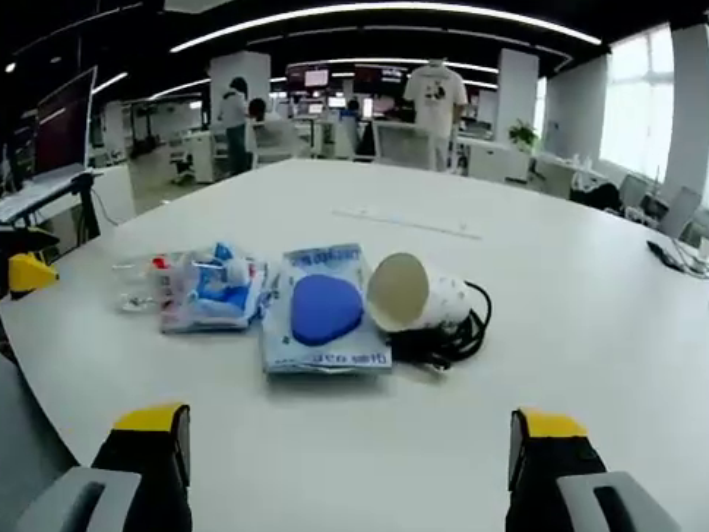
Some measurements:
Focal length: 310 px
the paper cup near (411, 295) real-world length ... 9 cm
